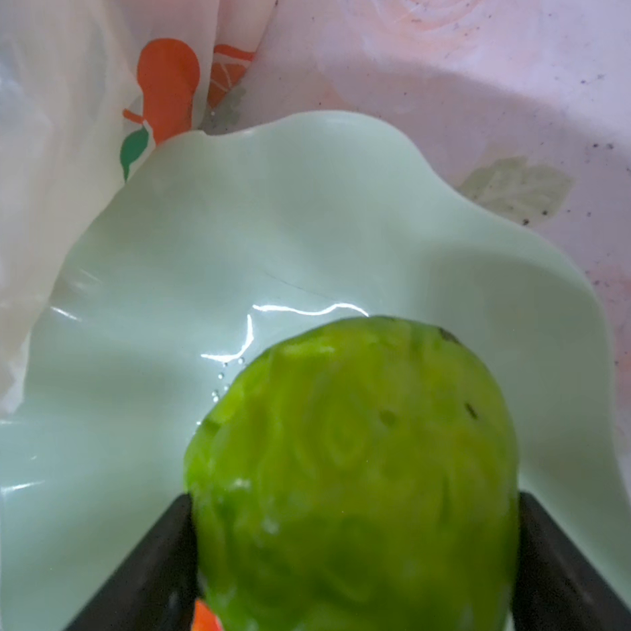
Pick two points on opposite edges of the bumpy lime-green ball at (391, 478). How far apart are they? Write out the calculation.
Physical size ~ 6.2 cm
Edges: (184, 478), (517, 478)
Apparent size = 517 - 184 = 333 px
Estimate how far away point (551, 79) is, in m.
0.178
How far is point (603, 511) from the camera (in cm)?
11.0
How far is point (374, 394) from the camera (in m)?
0.080
